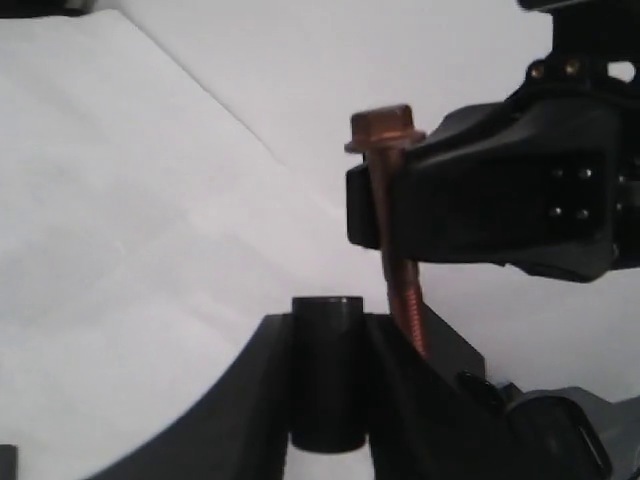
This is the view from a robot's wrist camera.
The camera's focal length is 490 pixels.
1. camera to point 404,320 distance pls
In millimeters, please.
133 millimeters
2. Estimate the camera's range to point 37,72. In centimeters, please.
55.7 centimeters
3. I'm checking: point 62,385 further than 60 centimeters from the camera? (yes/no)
No
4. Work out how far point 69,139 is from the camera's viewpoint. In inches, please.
20.4 inches
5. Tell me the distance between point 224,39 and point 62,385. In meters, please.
0.549 meters
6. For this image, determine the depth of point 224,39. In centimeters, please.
74.0 centimeters
